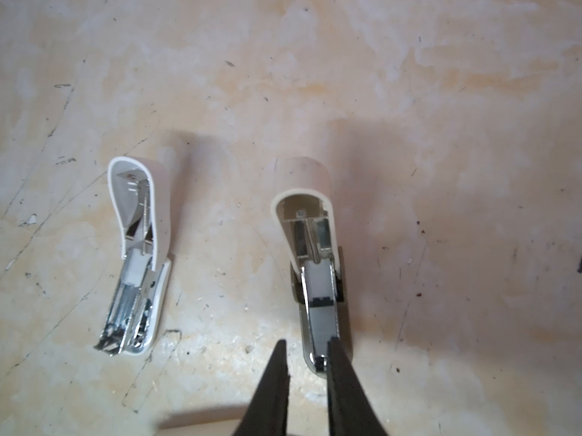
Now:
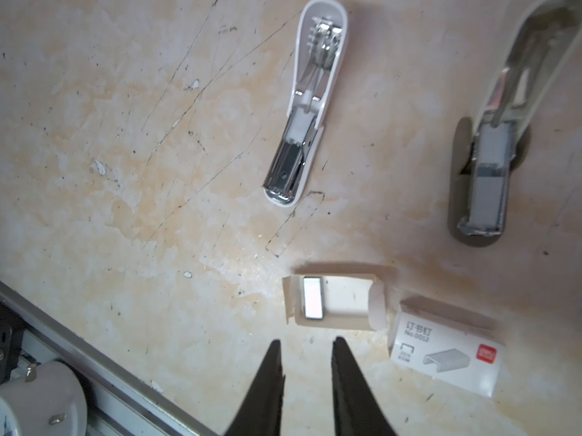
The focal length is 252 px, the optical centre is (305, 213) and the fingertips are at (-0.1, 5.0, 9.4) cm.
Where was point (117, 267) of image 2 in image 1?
out of view
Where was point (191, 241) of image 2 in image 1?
[32, 407]
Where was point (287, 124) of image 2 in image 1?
[124, 268]
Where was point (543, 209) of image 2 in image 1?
[387, 325]
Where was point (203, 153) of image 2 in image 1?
[43, 297]
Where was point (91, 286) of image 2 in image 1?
out of view
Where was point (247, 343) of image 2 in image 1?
out of view
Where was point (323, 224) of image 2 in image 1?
[183, 367]
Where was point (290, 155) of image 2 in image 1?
[130, 302]
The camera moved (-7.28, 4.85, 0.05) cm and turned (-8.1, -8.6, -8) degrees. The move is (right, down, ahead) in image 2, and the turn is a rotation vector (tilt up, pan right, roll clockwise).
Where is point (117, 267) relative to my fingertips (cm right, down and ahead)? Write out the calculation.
Same point in image 1: out of view, so can't triangulate
Depth by eye ≈ 22.8 cm
Right of the camera ≈ -17.1 cm
Down from the camera ≈ 4.6 cm
From the fingertips = (right, down, depth) − fingertips = (-17.1, 4.6, 22.8) − (-0.1, 5.0, 9.4) = (-17.0, -0.4, 13.4) cm
Would closing now pinch that exact spot? no
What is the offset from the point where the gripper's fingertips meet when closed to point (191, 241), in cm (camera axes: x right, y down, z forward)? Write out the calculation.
Same point in image 1: (32, 407)
Lens distortion: small
Corrected for the turn = (32, 407) rotated by (8.1, 8.6, 8) degrees = (102, 307)
Parallax in x = 102 − 191 = -89 px
Pixels from centre = 102 − 305 = -203 px
Depth = (focal length × move right − pixels from centre × move ahead) / parallax = (252 × (-7.28) − (-203) × 0.05) / (-89) = (-1834.56 − (-10.15)) / (-89) = -1824.41 / (-89) = 20.5 cm
Right of the camera ≈ -9.3 cm
Down from the camera ≈ 2.1 cm
From the fingertips = (right, down, depth) − fingertips = (-9.3, 2.1, 20.5) − (-0.1, 5.0, 9.4) = (-9.2, -2.9, 11.1) cm
Would closing now pinch that exact spot? no
